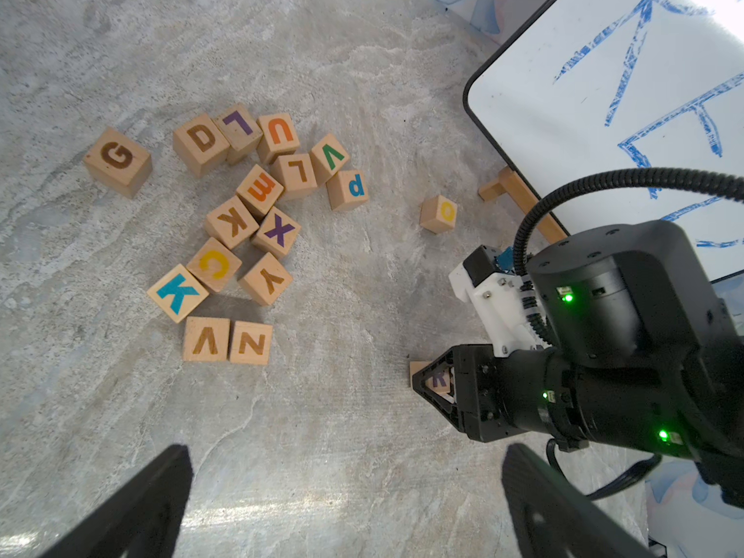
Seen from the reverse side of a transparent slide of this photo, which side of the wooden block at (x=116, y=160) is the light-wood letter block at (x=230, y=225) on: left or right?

left

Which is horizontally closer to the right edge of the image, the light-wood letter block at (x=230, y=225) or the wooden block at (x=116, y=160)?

the light-wood letter block

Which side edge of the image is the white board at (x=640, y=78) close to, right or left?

right

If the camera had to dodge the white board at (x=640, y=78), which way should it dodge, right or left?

left

